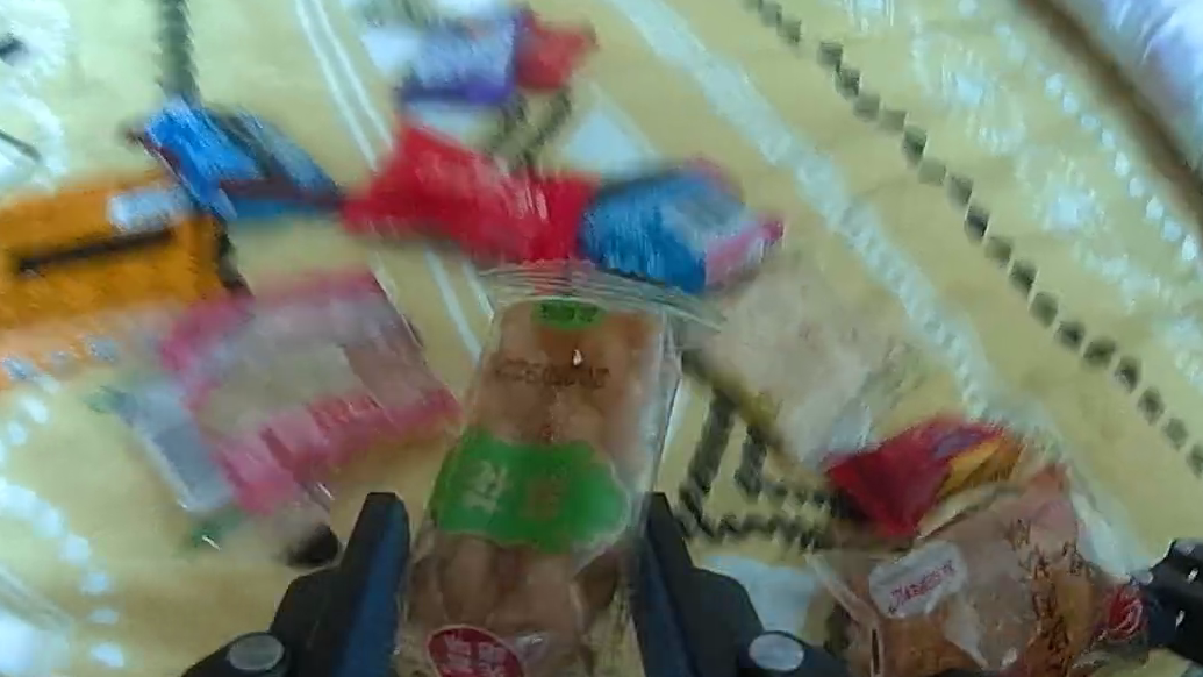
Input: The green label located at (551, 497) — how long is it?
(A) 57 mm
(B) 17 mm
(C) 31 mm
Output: C
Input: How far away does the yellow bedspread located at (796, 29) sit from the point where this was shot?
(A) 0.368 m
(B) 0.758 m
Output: A
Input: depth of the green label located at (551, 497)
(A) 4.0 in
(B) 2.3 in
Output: A
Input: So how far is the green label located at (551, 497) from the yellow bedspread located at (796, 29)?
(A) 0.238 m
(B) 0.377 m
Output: B
